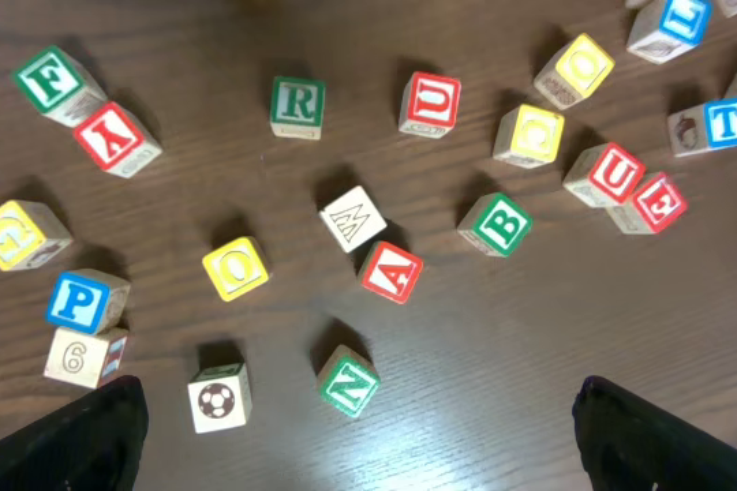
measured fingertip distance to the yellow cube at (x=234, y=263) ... 180 mm
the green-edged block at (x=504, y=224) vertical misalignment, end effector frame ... down 36 mm
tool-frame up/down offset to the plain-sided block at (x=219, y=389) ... down 118 mm
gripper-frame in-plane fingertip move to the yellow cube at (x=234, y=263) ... left 71 mm; down 52 mm
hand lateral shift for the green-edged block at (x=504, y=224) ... right 91 mm
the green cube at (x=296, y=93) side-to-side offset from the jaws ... left 35 mm
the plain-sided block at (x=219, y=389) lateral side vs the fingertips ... left
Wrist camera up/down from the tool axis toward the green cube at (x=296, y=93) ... up
